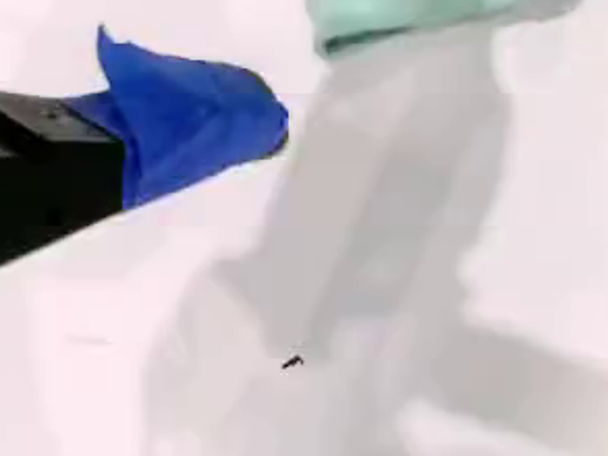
closer to viewer the spot at pixel [447, 413] vs the spot at pixel [239, 314]:
spot at pixel [447, 413]
closer to viewer the spot at pixel [283, 11] vs the spot at pixel [17, 318]:
spot at pixel [283, 11]
the spot at pixel [474, 210] z-depth (inches):
5
Distance (the spot at pixel [239, 314], the spot at pixel [447, 413]) (inches):
2
sensor-to-spot at pixel [274, 27] distance (inches):
6
